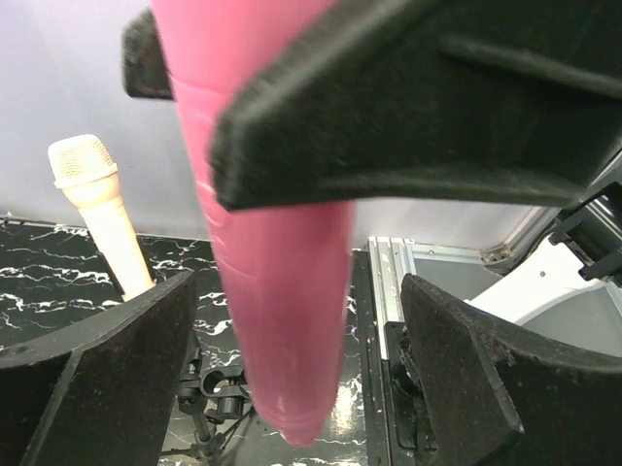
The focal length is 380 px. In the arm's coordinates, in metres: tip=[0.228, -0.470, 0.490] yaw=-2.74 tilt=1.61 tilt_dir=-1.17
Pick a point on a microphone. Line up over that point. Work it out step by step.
Microphone: at (85, 170)
Spot straight below the gripper: below the picture
Offset right in the picture ≈ -0.165 m
Offset up in the picture ≈ 0.156 m
Picture right, in the arm's axes = (cos(yaw), sin(yaw)) = (cos(-2.74), sin(-2.74)) = (-0.920, -0.391)
Picture up, in the arm's axes = (-sin(yaw), cos(yaw)) = (0.391, -0.920)
Move = offset right × picture right + offset up × picture up = -0.165 × (-0.920, -0.391) + 0.156 × (0.391, -0.920) = (0.213, -0.079) m
Goal = tip + move = (0.228, -0.470) + (0.213, -0.079) = (0.441, -0.549) m
Distance to move = √(0.213² + (-0.079)²) = 0.227 m
Lined up before moving (within 0.02 m)? 0.227 ≥ 0.02, so no
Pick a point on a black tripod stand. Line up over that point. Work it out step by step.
Black tripod stand: at (224, 385)
Spot straight below the gripper: below the picture
Offset right in the picture ≈ -0.036 m
Offset up in the picture ≈ 0.012 m
Picture right, in the arm's axes = (cos(yaw), sin(yaw)) = (cos(-2.74), sin(-2.74)) = (-0.920, -0.391)
Picture up, in the arm's axes = (-sin(yaw), cos(yaw)) = (0.391, -0.920)
Move = offset right × picture right + offset up × picture up = -0.036 × (-0.920, -0.391) + 0.012 × (0.391, -0.920) = (0.038, 0.003) m
Goal = tip + move = (0.228, -0.470) + (0.038, 0.003) = (0.266, -0.467) m
Distance to move = √(0.038² + 0.003²) = 0.038 m
Lined up before moving (within 0.02 m)? 0.038 ≥ 0.02, so no
